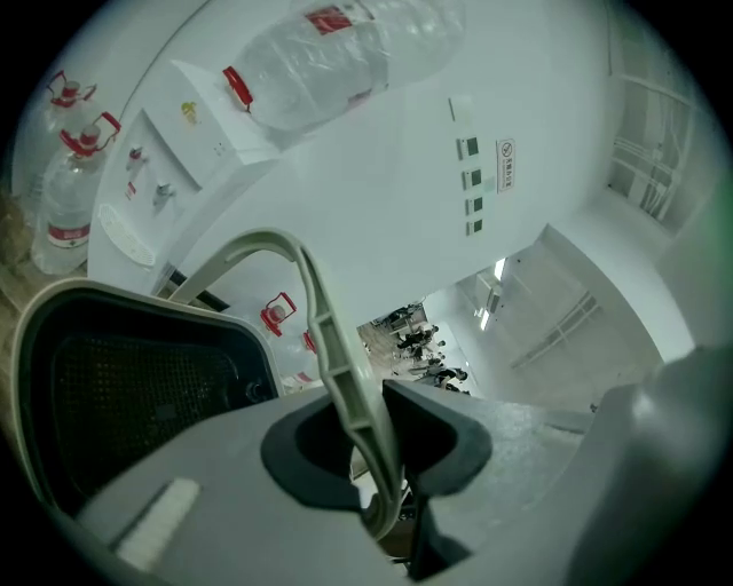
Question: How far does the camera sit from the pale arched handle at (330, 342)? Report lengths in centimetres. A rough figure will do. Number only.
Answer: 9

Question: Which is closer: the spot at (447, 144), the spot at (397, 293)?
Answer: spot at (447, 144)

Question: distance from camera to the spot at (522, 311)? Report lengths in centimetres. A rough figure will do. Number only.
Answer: 312

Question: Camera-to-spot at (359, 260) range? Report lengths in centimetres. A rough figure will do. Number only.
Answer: 77

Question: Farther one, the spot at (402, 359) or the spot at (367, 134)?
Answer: spot at (402, 359)

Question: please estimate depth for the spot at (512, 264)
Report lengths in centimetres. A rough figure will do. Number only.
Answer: 286

